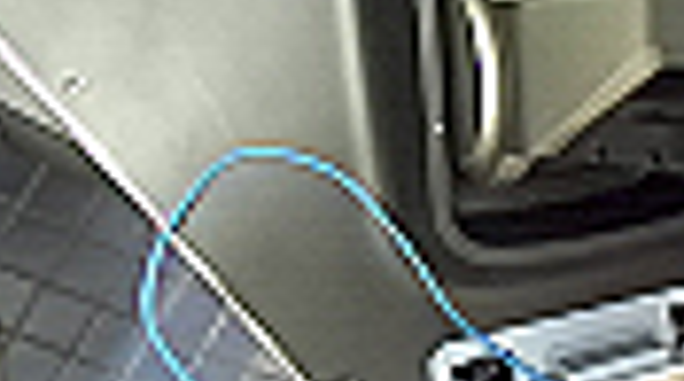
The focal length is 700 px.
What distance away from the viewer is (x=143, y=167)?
0.377 m

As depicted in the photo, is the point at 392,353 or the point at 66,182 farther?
the point at 66,182

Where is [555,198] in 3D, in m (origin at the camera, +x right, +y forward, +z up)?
(0.142, 0.451, -0.006)

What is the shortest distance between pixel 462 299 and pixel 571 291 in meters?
0.074

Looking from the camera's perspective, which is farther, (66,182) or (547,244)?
(66,182)

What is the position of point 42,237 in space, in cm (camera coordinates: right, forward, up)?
(-26.8, 68.5, -4.1)

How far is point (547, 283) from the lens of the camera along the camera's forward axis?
42.6 centimetres

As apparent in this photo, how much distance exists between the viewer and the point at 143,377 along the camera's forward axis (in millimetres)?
727

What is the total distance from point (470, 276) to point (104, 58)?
0.233 metres

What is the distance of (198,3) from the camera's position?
1.244 feet

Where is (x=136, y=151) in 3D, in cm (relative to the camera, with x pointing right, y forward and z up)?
(-10.4, 37.6, 2.1)

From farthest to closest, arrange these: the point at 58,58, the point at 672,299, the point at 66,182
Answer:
the point at 66,182 > the point at 672,299 > the point at 58,58

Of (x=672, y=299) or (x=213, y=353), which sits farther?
(x=213, y=353)

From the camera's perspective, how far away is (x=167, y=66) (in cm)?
37.7

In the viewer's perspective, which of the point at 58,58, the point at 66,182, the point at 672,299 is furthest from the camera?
the point at 66,182

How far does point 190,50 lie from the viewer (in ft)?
1.244

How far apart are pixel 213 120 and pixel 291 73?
0.158 ft

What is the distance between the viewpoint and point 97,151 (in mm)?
372

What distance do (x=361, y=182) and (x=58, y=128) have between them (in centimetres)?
16.0

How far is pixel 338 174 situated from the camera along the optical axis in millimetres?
386

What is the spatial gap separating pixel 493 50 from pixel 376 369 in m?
0.197

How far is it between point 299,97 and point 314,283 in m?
0.104

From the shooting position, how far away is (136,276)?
0.706 m
